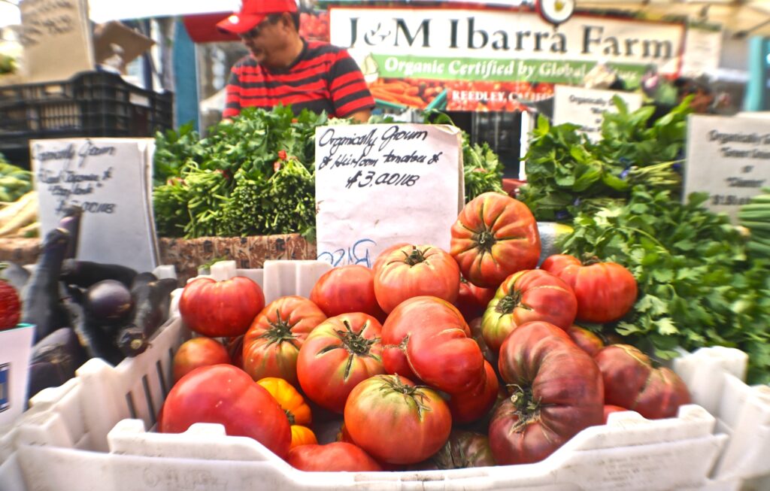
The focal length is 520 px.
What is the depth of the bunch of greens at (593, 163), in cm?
80.6
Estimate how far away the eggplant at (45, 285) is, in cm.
54.5
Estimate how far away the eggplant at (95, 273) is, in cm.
63.7
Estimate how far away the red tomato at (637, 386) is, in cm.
44.6
